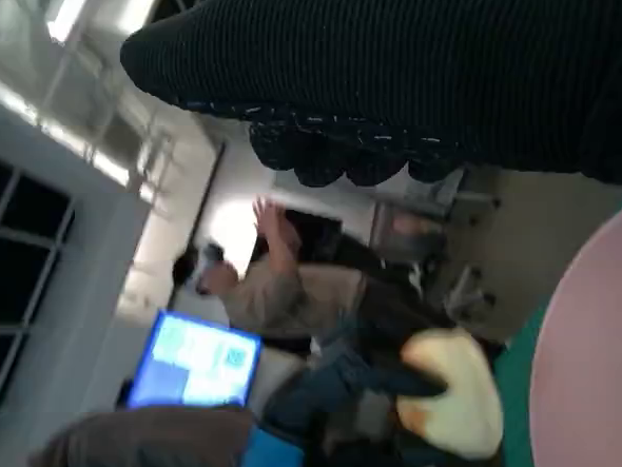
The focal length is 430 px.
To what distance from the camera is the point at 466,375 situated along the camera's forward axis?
25.8 cm

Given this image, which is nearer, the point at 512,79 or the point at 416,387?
the point at 512,79

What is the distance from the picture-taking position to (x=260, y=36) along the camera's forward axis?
76mm

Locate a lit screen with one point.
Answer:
(199,360)

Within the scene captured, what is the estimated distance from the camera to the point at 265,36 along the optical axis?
7.6cm

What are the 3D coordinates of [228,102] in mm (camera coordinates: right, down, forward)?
(-16, -26, 84)

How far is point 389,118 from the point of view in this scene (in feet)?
0.243

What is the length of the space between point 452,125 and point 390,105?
11 mm

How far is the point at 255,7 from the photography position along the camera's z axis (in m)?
0.077

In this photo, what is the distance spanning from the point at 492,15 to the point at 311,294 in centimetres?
138.8

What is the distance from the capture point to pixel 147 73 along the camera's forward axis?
86mm

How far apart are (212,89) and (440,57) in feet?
0.140

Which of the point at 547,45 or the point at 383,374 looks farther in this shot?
the point at 383,374

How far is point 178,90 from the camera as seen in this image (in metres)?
0.085

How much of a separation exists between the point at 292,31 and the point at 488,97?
0.036 metres

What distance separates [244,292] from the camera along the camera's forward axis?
139.3 cm

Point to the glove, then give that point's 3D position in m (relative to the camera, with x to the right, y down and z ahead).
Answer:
[424,69], at (0.019, -0.027, 0.068)

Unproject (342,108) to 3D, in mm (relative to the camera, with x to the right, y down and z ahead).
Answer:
(6, -23, 76)

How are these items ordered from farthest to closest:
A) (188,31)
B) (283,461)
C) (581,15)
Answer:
(283,461) → (188,31) → (581,15)

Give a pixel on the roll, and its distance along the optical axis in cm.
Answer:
(457, 401), 25.3 cm
